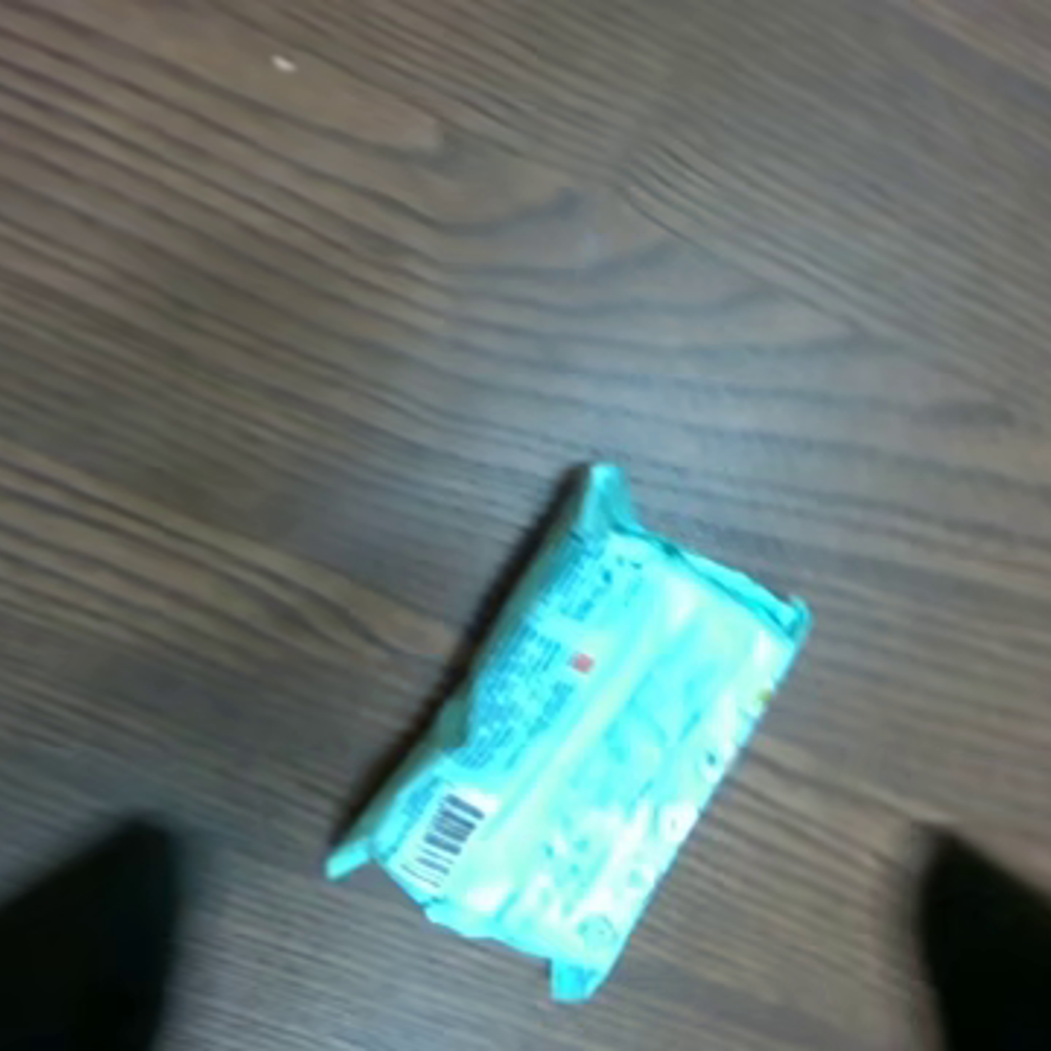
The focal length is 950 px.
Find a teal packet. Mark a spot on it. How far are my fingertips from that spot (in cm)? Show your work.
Where the fingertips would meet: pixel (530, 864), depth: about 9.5 cm
Teal packet: pixel (541, 804), depth: about 24.5 cm
Forward = object depth - fingertip depth = 24.5 - 9.5 = 15.0 cm
Right of the fingertips: about 0.1 cm
Down from the fingertips: about 3.8 cm
Total distance = sqrt(forward^2 + right^2 + down^2) = sqrt(15.0^2 + 0.1^2 + 3.8^2) = 15.5 cm
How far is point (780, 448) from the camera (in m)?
0.274
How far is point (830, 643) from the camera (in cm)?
27.9
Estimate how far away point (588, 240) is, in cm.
26.2
